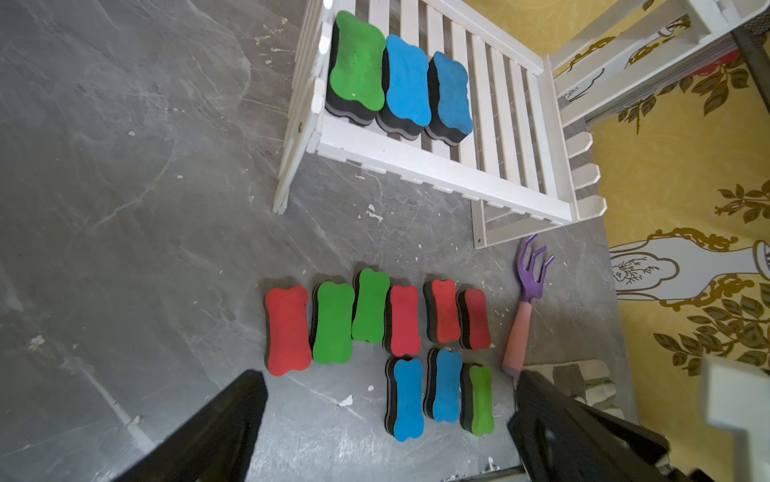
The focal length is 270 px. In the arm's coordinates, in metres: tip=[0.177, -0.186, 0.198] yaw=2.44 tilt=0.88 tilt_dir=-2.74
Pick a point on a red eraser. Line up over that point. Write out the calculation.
Red eraser: at (290, 355)
Spot straight below the gripper: (293, 346)
Offset right in the image ≈ -0.002 m
Offset up in the image ≈ -0.007 m
Image right, in the arm's axes = (cos(yaw), sin(yaw)) = (cos(2.44), sin(2.44)) = (-0.764, 0.645)
Image up, in the arm's axes = (-sin(yaw), cos(yaw)) = (-0.645, -0.764)
Move = offset right × image right + offset up × image up = -0.002 × (-0.764, 0.645) + (-0.007) × (-0.645, -0.764) = (0.006, 0.004) m
New position = tip + move = (0.177, -0.186) + (0.006, 0.004) = (0.183, -0.182) m
Distance to move = √(0.006² + 0.004²) = 0.007 m
Already lined up (within 0.02 m)? 0.007 < 0.02, so yes
